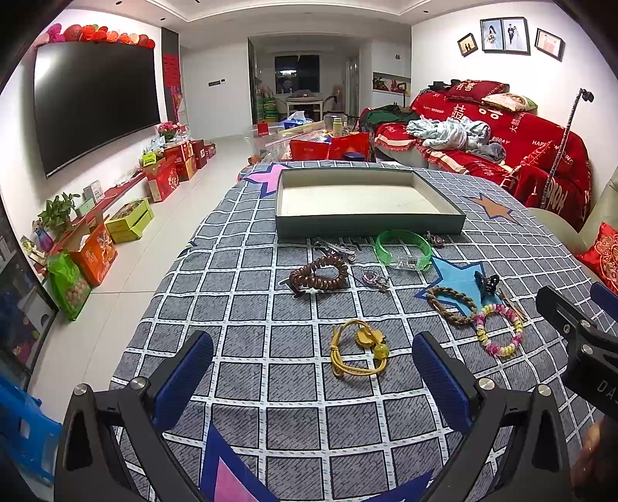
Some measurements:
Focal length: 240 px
> i need the depth for the spot at column 471, row 149
Around 1.28 m.
> What's the distance to the spot at column 211, row 105 from the camera position?
It's roughly 3.63 m from the lens.
> Where along the depth axis is the spot at column 217, row 122, counting from the camera?
3.88 m from the camera.
